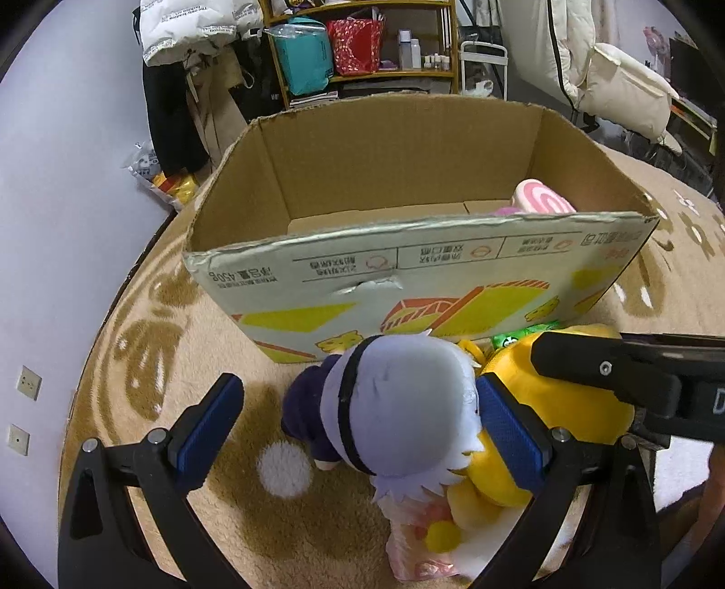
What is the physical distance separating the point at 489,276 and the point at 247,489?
0.577 feet

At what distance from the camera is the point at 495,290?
0.404ft

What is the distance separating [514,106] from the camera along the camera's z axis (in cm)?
16.3

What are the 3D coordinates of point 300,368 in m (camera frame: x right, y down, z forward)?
(-0.038, 0.048, 0.177)

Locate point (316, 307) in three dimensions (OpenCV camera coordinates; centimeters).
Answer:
(-1.8, 0.5, 12.1)

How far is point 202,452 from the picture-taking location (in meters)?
0.066

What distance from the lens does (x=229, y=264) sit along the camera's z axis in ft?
0.301

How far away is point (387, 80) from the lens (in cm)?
88.1

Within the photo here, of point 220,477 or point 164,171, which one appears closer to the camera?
point 220,477

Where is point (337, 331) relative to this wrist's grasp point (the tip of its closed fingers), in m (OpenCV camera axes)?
(-0.011, -0.017, 0.012)

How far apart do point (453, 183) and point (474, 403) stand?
0.664ft

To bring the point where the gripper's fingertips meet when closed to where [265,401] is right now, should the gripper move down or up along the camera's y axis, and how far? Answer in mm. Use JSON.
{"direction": "down", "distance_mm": 33}

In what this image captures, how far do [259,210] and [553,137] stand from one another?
0.803ft

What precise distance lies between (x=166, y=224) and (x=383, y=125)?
1.245 meters

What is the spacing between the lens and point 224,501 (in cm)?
12.1

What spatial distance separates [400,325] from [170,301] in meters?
0.227

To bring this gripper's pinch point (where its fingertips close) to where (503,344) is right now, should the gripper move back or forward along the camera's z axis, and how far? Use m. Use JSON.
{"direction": "forward", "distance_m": 0.029}

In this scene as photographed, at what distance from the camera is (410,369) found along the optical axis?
0.332ft

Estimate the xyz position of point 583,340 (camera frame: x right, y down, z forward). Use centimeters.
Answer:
(9.1, 1.8, 8.5)

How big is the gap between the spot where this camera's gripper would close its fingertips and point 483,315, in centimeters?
7.4

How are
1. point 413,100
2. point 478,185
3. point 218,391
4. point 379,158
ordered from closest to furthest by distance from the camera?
point 218,391 < point 413,100 < point 379,158 < point 478,185

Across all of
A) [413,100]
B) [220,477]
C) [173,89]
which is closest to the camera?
[220,477]

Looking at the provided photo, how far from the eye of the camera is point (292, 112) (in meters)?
0.168

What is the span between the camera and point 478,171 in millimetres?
221

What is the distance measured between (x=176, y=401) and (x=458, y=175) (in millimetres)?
299

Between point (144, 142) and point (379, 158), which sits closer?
point (379, 158)

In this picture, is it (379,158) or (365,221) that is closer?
(379,158)
